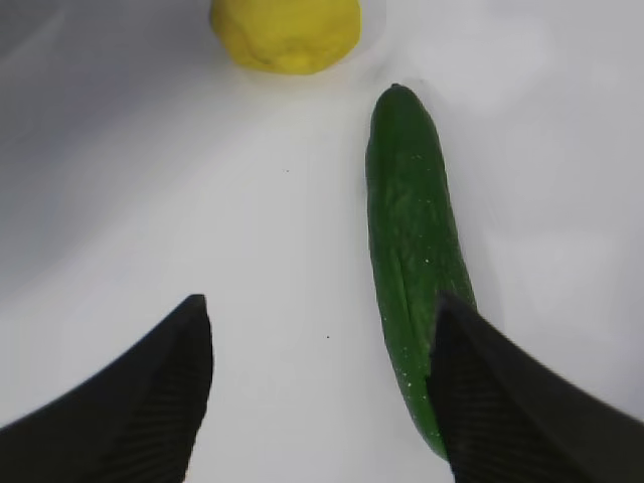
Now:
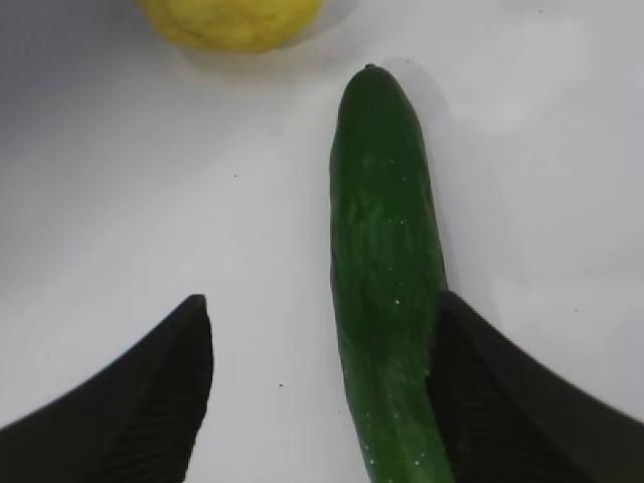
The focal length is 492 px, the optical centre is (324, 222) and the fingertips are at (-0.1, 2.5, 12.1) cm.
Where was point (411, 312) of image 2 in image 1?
[438, 267]
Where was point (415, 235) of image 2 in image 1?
[438, 212]
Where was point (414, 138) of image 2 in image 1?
[432, 138]
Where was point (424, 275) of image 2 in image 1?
[445, 241]
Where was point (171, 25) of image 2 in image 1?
[247, 54]
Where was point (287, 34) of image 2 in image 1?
[333, 61]
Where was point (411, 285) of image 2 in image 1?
[437, 248]
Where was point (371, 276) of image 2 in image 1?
[405, 243]
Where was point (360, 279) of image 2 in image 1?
[397, 246]
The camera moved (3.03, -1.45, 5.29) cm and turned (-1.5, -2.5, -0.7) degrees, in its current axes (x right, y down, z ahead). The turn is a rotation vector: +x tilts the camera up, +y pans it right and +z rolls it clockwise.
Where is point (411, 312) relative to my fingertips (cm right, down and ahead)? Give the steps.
In image 1: (438, 267)
Lens distortion: small
Without the rotation = (438, 267) rotated by (1.5, 2.5, 0.7) degrees = (460, 256)
Parallax in y = 256 − 312 = -56 px
Pixels from centre = 256 − 222 = 34 px
Depth = (focal length × move down − pixels from centre × move ahead) / parallax = (492 × (-1.45) − 34 × 5.29) / (-56) = (-713.4 − 179.86) / (-56) = -893.26 / (-56) = 16.0 cm
Right of the camera = (x − centre x) × depth / focal length = (411 − 324) × 16.0 / 492 = 2.8 cm
Down from the camera = (y − centre y) × depth / focal length = (312 − 222) × 16.0 / 492 = 2.9 cm
Offset = (right, down, depth) − fingertips = (2.8, 2.9, 16.0) − (-0.1, 2.5, 12.1) = (2.9, 0.4, 3.9) cm
Between the fingers? no
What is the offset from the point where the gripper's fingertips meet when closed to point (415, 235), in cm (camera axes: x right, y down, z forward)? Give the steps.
In image 1: (438, 212)
Lens distortion: small
Without the rotation = (438, 212) rotated by (1.5, 2.5, 0.7) degrees = (461, 200)
Parallax in x = 461 − 415 = 46 px
Pixels from centre = 461 − 324 = 137 px
Depth = (focal length × move right − pixels from centre × move ahead) / parallax = (492 × 3.03 − 137 × 5.29) / 46 = (1490.76 − 724.73) / 46 = 766.03 / 46 = 16.7 cm
Right of the camera = (x − centre x) × depth / focal length = (415 − 324) × 16.7 / 492 = 3.1 cm
Down from the camera = (y − centre y) × depth / focal length = (235 − 222) × 16.7 / 492 = 0.4 cm
Offset = (right, down, depth) − fingertips = (3.1, 0.4, 16.7) − (-0.1, 2.5, 12.1) = (3.2, -2.1, 4.6) cm
Between the fingers? no
